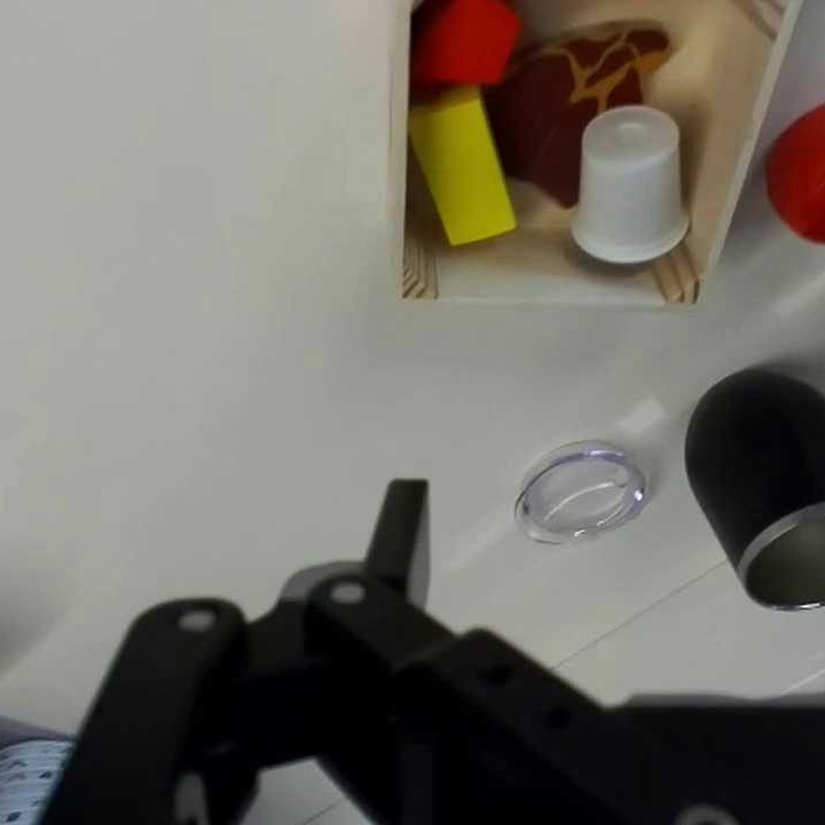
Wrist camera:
Drawing a vertical divider line midway between the lid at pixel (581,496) and the black cup, which side of it is the black cup on, left or right?
Right
To make the black cup's bounding box enclose the lid as well, do you extend it on the left or right side?
Left
